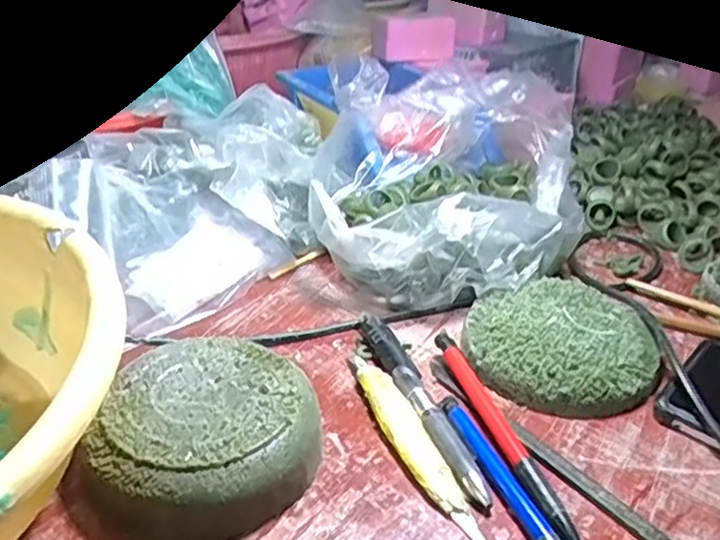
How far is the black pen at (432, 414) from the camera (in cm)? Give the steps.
Edge pixels: (365, 317), (491, 506)
Actual size parallel to the image plane ≈ 11.8 cm
Apparent size = √((491 - 365)² + (506 - 317)²) = 227 px
Focal length ≈ 700 px
Distance = focal length × actual size / apparent size = 700 × 11.8 / 227 = 36.4 cm
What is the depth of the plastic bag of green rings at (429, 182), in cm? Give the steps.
Edge pixels: (308, 214), (584, 216)
Actual size parallel to the image plane ≈ 19.3 cm
Apparent size = √((584 - 308)² + (216 - 214)²) = 276 px
Distance = focal length × actual size / apparent size = 700 × 19.3 / 276 = 48.9 cm
